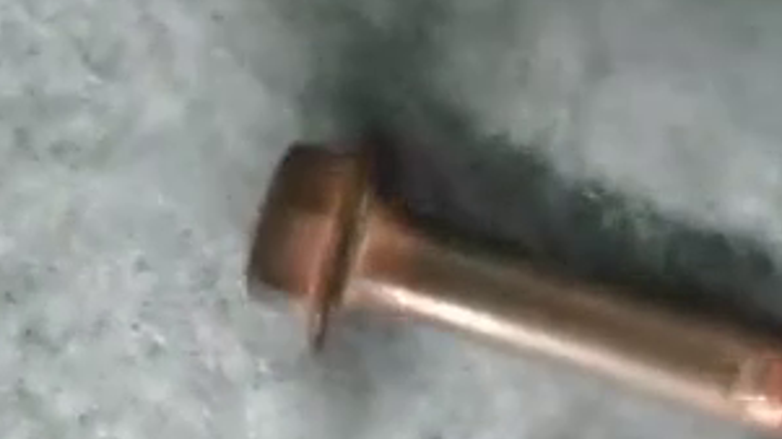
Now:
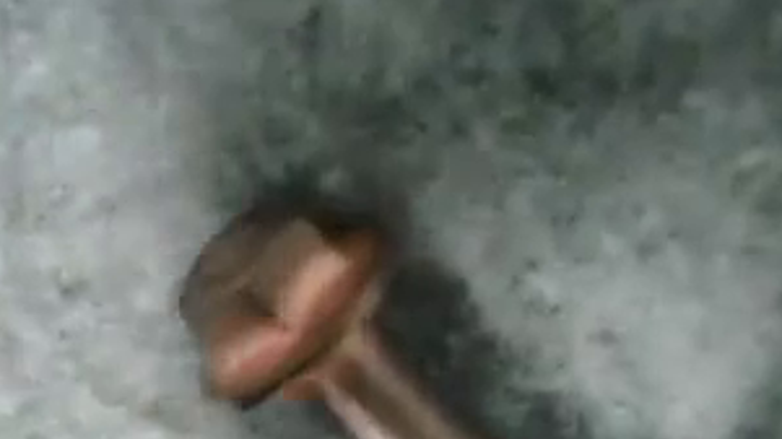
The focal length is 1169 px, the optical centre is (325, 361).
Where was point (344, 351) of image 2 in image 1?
moved
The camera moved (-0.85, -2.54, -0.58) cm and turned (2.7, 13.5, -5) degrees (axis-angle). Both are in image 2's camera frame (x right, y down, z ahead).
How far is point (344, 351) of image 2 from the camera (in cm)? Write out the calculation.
Same point in image 1: it moved, so can't triangulate
Estimated depth ~ 10.4 cm
